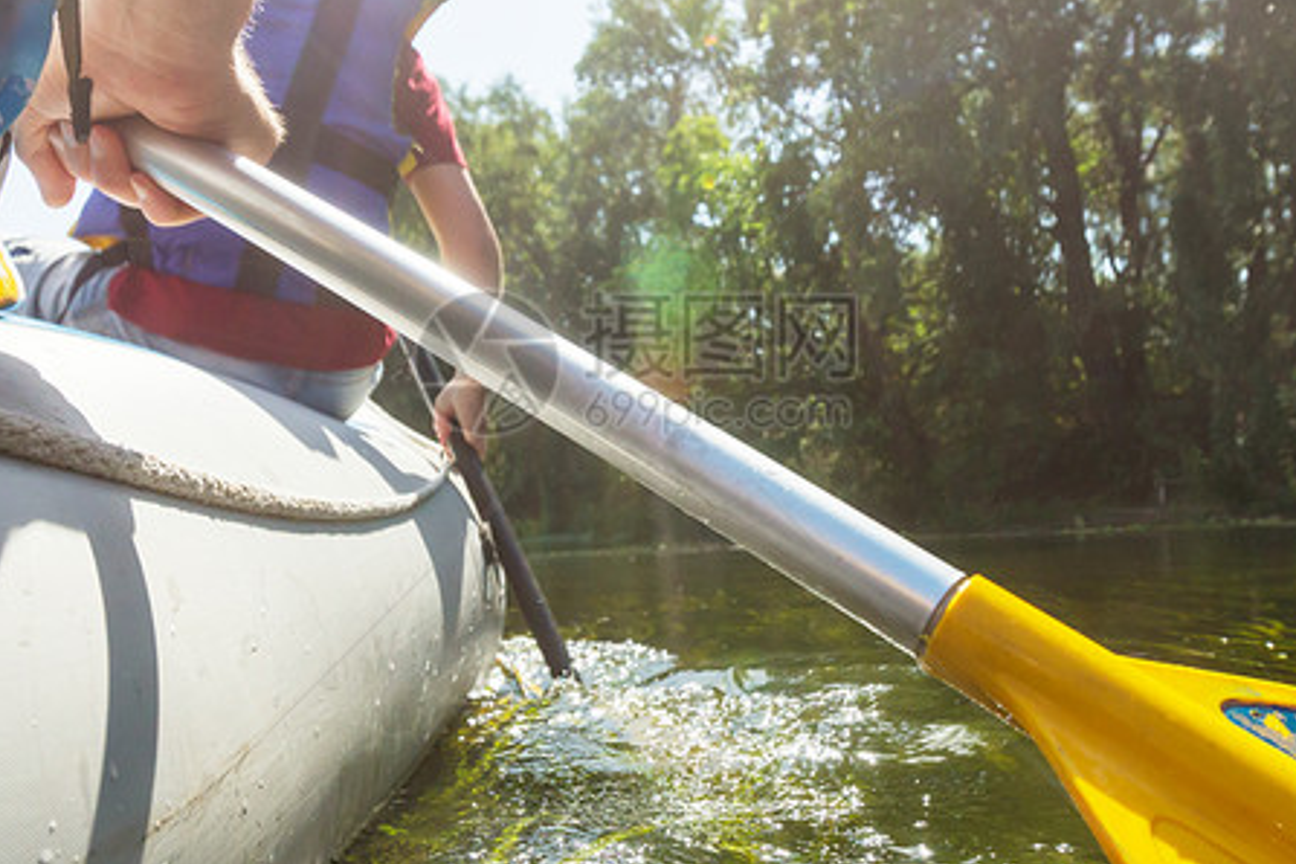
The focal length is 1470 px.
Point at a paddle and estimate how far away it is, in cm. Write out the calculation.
Pixel: (500, 532)
Opposite edges: (413, 346), (566, 674)
Size in the image = sqrt((566 - 413)^2 + (674 - 346)^2) = 362 px
Physical size ≈ 49.7 cm
Depth = focal length * physical size / size in the image = 1470 * 49.7 / 362 = 201.8 cm
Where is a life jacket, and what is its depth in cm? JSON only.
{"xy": [317, 100], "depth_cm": 160.5}
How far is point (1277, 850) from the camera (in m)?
0.769
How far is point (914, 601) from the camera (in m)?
0.836
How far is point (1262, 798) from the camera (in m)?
0.768
